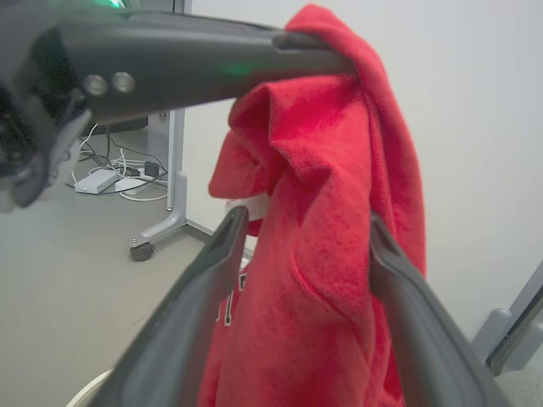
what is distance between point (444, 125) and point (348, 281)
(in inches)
The distance is about 23 in.
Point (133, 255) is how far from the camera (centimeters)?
It's roughly 88 cm from the lens.
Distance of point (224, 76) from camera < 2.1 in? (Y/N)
N
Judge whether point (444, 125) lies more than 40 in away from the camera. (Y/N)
N
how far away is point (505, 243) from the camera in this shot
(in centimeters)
Somewhere near 52 cm.
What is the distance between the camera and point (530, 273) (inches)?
Depth: 20 in.
